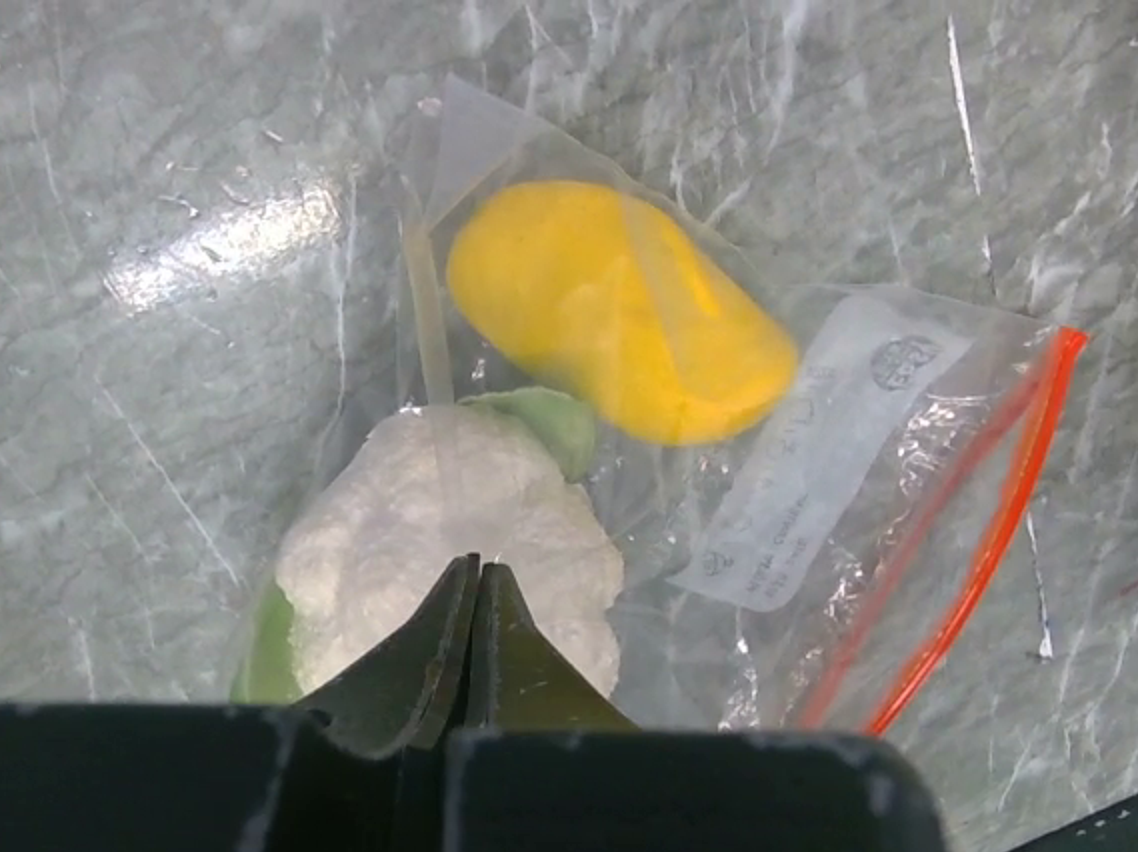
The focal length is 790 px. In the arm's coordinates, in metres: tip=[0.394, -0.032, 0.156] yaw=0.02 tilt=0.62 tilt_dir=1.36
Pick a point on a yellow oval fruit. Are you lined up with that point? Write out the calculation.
Yellow oval fruit: at (579, 279)
Where the gripper would land, going straight down: (450, 467)
Gap right in the image ≈ 0.040 m
Gap up in the image ≈ 0.053 m
Image right, in the arm's axes = (cos(yaw), sin(yaw)) = (cos(0.02), sin(0.02)) = (1.000, 0.020)
Image up, in the arm's axes = (-sin(yaw), cos(yaw)) = (-0.020, 1.000)
Move = gap right × image right + gap up × image up = 0.040 × (1.000, 0.020) + 0.053 × (-0.020, 1.000) = (0.039, 0.054) m
Target = tip + move = (0.394, -0.032) + (0.039, 0.054) = (0.433, 0.022) m
Length of the move = √(0.039² + 0.054²) = 0.067 m
Lined up (within 0.02 m)? 0.067 ≥ 0.02, so no
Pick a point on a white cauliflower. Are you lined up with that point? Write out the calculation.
White cauliflower: at (449, 481)
Where the gripper would land, going straight down: (450, 467)
Gap right in the image ≈ 0.000 m
Gap up in the image ≈ -0.004 m
Image right, in the arm's axes = (cos(yaw), sin(yaw)) = (cos(0.02), sin(0.02)) = (1.000, 0.020)
Image up, in the arm's axes = (-sin(yaw), cos(yaw)) = (-0.020, 1.000)
Move = gap right × image right + gap up × image up = 0.000 × (1.000, 0.020) + (-0.004) × (-0.020, 1.000) = (0.000, -0.004) m
Target = tip + move = (0.394, -0.032) + (0.000, -0.004) = (0.394, -0.036) m
Length of the move = √(0.000² + (-0.004)²) = 0.004 m
Lined up (within 0.02 m)? 0.004 < 0.02, so yes
